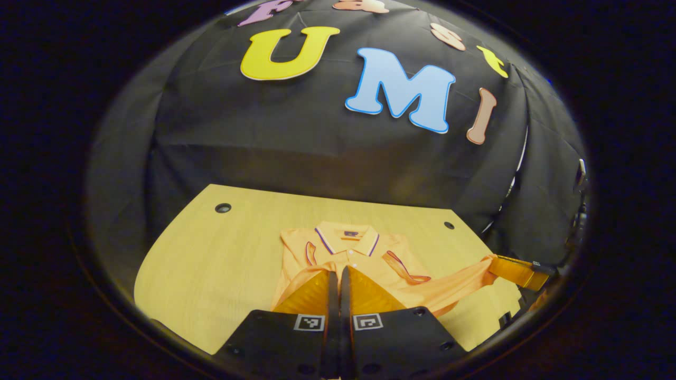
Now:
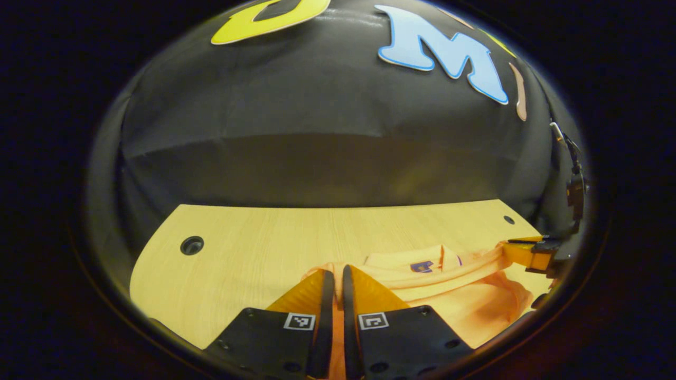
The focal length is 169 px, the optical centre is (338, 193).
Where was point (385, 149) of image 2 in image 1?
[340, 163]
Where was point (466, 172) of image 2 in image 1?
[403, 182]
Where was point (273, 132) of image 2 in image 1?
[281, 148]
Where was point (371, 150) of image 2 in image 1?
[332, 163]
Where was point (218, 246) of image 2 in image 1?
[241, 205]
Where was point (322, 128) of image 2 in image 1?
[307, 149]
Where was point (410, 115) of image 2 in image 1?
[358, 144]
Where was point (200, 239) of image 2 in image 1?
[229, 201]
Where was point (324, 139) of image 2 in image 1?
[307, 155]
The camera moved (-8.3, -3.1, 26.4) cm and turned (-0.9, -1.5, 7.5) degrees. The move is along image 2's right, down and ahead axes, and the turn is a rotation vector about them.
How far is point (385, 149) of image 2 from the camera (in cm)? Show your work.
In image 1: (340, 163)
Lens distortion: too large to triangulate
Estimated depth ≈ 30.7 cm
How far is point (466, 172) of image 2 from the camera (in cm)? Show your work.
In image 1: (403, 182)
Lens distortion: too large to triangulate
Estimated depth ≈ 36.6 cm
